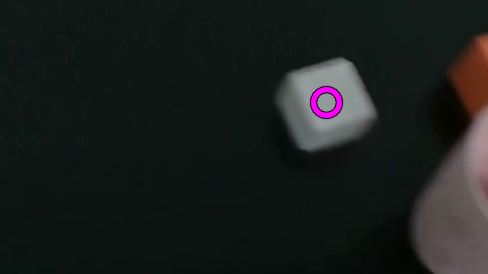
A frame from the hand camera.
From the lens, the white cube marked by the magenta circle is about 37.1 centimetres away.
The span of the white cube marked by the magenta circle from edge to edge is 4.8 centimetres.
